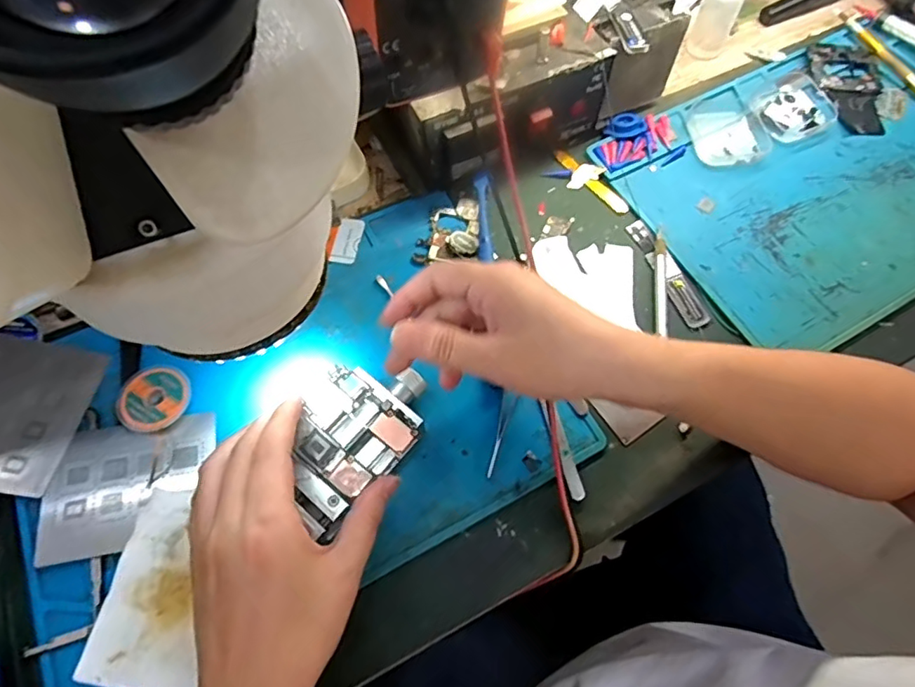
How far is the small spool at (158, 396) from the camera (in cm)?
37.2
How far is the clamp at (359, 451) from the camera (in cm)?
33.8
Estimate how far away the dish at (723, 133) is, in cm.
49.3
